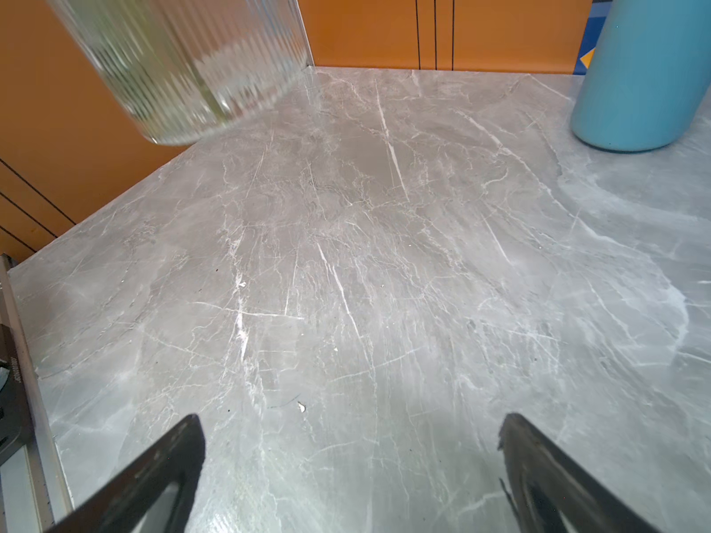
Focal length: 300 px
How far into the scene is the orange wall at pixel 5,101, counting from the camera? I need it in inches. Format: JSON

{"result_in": 17.5}

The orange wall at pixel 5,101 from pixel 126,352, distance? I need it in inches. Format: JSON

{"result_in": 18.1}

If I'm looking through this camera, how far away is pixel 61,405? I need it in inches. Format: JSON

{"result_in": 11.2}

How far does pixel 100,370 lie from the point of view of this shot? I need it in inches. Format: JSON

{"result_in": 11.8}

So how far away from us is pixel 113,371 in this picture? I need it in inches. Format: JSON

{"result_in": 11.6}

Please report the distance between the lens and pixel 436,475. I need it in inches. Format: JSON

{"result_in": 7.4}

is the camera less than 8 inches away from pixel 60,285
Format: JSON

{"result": false}

